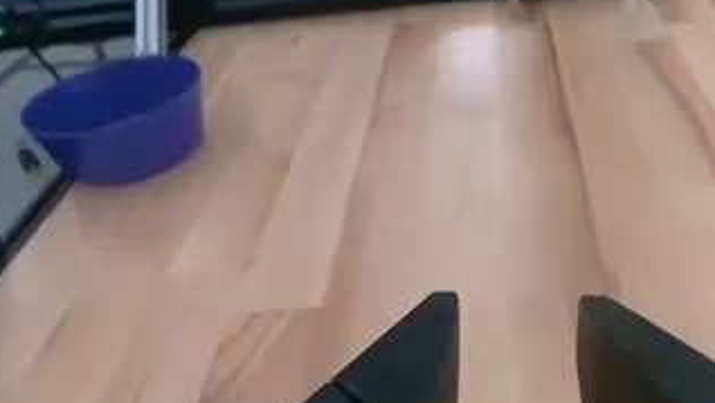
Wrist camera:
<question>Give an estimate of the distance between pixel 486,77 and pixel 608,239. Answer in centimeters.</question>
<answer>21.5</answer>
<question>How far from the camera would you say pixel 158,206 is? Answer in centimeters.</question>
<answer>47.7</answer>
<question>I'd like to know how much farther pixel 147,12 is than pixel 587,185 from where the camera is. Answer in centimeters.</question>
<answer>27.4</answer>
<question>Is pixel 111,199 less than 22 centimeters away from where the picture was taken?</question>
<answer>Nope</answer>
